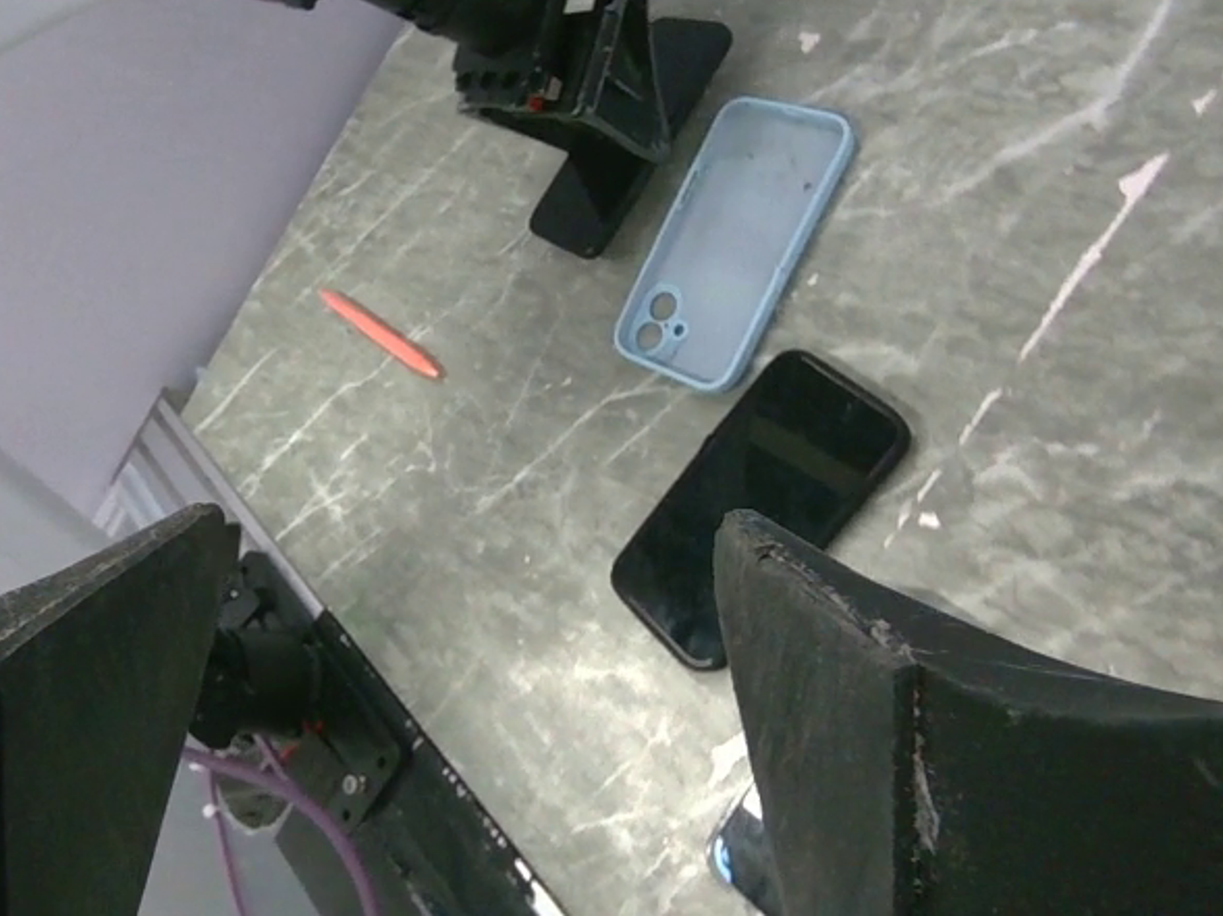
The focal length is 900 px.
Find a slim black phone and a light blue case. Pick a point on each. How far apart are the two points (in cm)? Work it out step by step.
Slim black phone: pixel (808, 443), depth ≈ 41.3 cm
Light blue case: pixel (777, 148), depth ≈ 46.9 cm
Difference across the image ≈ 15.2 cm
Depth difference = 46.9 − 41.3 = 5.6 cm
Straight-line distance = √(difference across the image² + depth difference²) = √(15.2² + 5.6²) = 16.2 cm
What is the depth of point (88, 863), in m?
0.101
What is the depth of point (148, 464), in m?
0.743
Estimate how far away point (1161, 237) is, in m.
0.359
